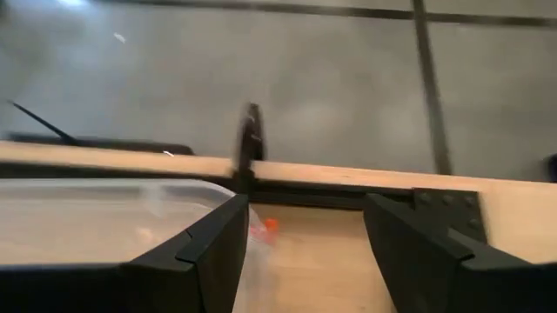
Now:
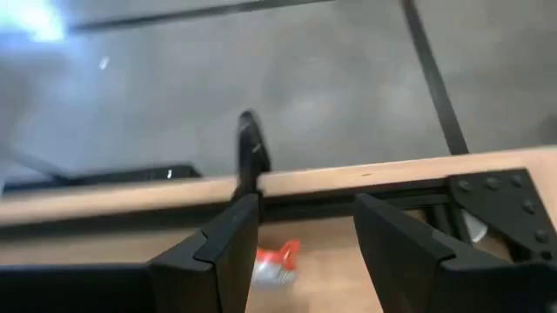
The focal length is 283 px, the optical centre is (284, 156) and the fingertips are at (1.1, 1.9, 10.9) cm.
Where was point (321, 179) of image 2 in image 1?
[308, 173]
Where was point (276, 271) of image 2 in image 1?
[253, 243]
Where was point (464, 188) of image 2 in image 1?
[422, 199]
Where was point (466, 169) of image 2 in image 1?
[430, 185]
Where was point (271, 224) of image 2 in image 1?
[258, 204]
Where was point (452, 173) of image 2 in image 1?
[417, 186]
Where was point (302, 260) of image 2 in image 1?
[280, 238]
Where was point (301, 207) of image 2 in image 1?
[286, 193]
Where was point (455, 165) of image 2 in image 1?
[422, 180]
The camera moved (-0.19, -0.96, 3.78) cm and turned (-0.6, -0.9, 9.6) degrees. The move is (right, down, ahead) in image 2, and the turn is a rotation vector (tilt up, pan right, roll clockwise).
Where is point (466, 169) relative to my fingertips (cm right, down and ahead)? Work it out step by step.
In image 1: (430, 185)
Lens distortion: small
Corrected for the turn = (430, 185) rotated by (0.6, 0.9, -9.6) degrees = (438, 157)
Parallax in x = 438 - 466 = -28 px
Pixels from centre = 438 - 284 = 154 px
Depth = (focal length · move right - pixels from centre · move ahead) / parallax = (283 · (-0.19) - 154 · 3.78) / (-28) = (-53.77 - 582.12) / (-28) = -635.89 / (-28) = 22.7 cm
Right of the camera ≈ 14.8 cm
Down from the camera ≈ 1.1 cm
Offset = (right, down, depth) - fingertips = (14.8, 1.1, 22.7) - (1.1, 1.9, 10.9) = (13.7, -0.8, 11.8) cm
Between the fingers? no
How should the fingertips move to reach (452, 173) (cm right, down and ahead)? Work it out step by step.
In image 1: (417, 186)
Lens distortion: small
Corrected for the turn = (417, 186) rotated by (0.6, 0.9, -9.6) degrees = (425, 160)
Parallax in x = 425 - 452 = -27 px
Pixels from centre = 425 - 284 = 141 px
Depth = (focal length · move right - pixels from centre · move ahead) / parallax = (283 · (-0.19) - 141 · 3.78) / (-27) = (-53.77 - 532.98) / (-27) = -586.75 / (-27) = 21.7 cm
Right of the camera = (x - centre x) · depth / focal length = (452 - 284) · 21.7 / 283 = 12.9 cm
Down from the camera = (y - centre y) · depth / focal length = (173 - 156) · 21.7 / 283 = 1.3 cm
Offset = (right, down, depth) - fingertips = (12.9, 1.3, 21.7) - (1.1, 1.9, 10.9) = (11.8, -0.6, 10.8) cm
Between the fingers? no
